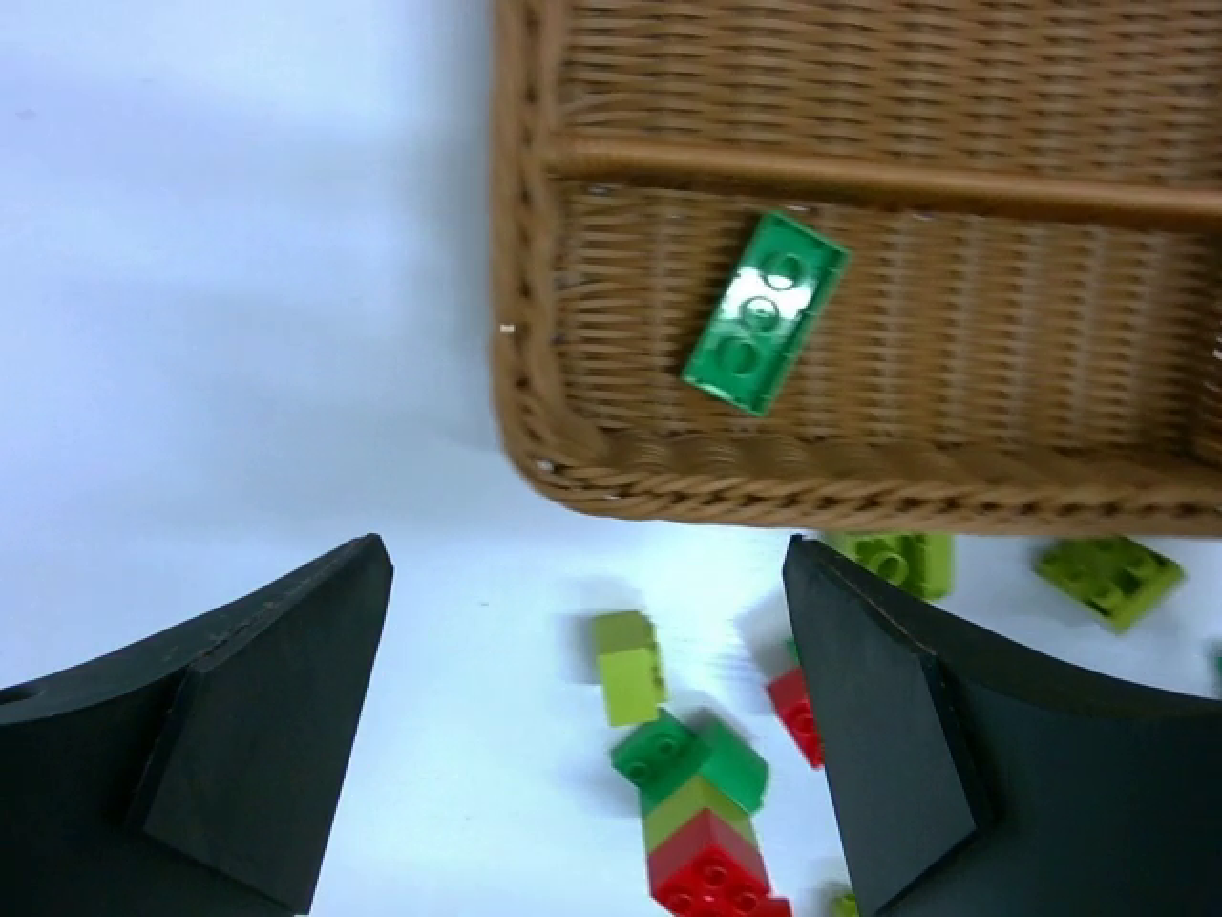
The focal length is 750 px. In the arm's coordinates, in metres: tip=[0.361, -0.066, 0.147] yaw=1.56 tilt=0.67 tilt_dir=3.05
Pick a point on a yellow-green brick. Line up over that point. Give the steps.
Yellow-green brick: at (625, 644)
Spot straight below the gripper: (576, 469)
Offset right in the image ≈ 0.018 m
Offset up in the image ≈ -0.078 m
Image right, in the arm's axes = (cos(yaw), sin(yaw)) = (cos(1.56), sin(1.56)) = (0.011, 1.000)
Image up, in the arm's axes = (-sin(yaw), cos(yaw)) = (-1.000, 0.011)
Move = offset right × image right + offset up × image up = 0.018 × (0.011, 1.000) + (-0.078) × (-1.000, 0.011) = (0.078, 0.017) m
New position = tip + move = (0.361, -0.066) + (0.078, 0.017) = (0.439, -0.049) m
Length of the move = √(0.078² + 0.017²) = 0.080 m
Already lined up (within 0.02 m)? 0.080 ≥ 0.02, so no
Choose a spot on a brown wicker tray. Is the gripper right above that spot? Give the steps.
Brown wicker tray: at (1007, 367)
Spot straight below the gripper: (576, 469)
Offset right in the image ≈ 0.166 m
Offset up in the image ≈ 0.025 m
Image right, in the arm's axes = (cos(yaw), sin(yaw)) = (cos(1.56), sin(1.56)) = (0.011, 1.000)
Image up, in the arm's axes = (-sin(yaw), cos(yaw)) = (-1.000, 0.011)
Move = offset right × image right + offset up × image up = 0.166 × (0.011, 1.000) + 0.025 × (-1.000, 0.011) = (-0.023, 0.166) m
New position = tip + move = (0.361, -0.066) + (-0.023, 0.166) = (0.338, 0.100) m
Length of the move = √((-0.023)² + 0.166²) = 0.168 m
Lined up (within 0.02 m)? 0.168 ≥ 0.02, so no
